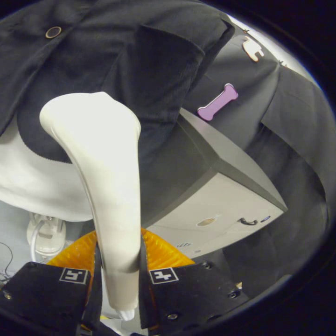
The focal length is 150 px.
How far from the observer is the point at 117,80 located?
0.14 m

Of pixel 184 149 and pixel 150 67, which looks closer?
pixel 150 67

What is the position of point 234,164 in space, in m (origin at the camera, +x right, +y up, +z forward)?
(0.087, 0.006, 0.183)

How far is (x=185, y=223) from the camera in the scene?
0.25 meters

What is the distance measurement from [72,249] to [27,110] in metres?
0.18

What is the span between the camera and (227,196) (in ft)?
0.70

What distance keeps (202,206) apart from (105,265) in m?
0.16

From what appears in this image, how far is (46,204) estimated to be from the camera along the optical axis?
0.663 feet

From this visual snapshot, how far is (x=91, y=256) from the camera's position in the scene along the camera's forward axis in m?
0.08

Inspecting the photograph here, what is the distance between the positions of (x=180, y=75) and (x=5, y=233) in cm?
131.8

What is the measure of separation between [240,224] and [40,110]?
46.8 cm

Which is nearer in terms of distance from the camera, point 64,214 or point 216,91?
point 64,214

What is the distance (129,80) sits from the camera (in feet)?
0.47

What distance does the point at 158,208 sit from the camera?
214mm

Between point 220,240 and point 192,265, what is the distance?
0.42 m

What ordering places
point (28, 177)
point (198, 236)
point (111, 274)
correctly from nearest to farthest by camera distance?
point (111, 274) < point (28, 177) < point (198, 236)

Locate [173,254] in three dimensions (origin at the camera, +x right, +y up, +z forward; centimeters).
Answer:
(0.9, -6.9, 9.3)

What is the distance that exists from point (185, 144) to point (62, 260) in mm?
195

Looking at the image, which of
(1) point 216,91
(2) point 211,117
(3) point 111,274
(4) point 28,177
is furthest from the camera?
(2) point 211,117

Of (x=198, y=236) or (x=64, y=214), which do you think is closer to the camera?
(x=64, y=214)

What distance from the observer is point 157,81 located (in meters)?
0.15

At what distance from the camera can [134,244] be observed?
9.8 cm

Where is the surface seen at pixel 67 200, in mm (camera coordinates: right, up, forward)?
(-168, -66, 215)
